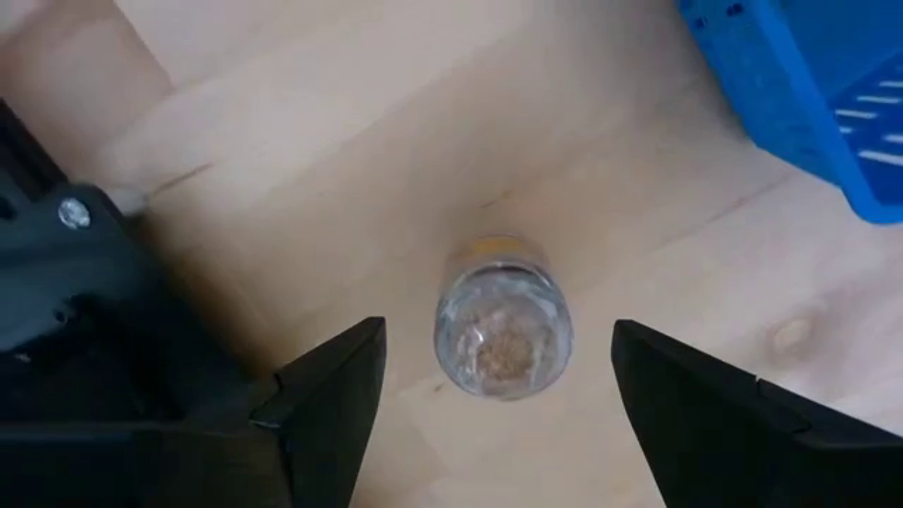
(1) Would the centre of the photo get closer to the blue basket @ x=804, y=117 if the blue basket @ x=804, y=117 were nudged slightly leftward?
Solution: Yes.
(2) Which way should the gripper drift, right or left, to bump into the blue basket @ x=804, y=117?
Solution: Right.
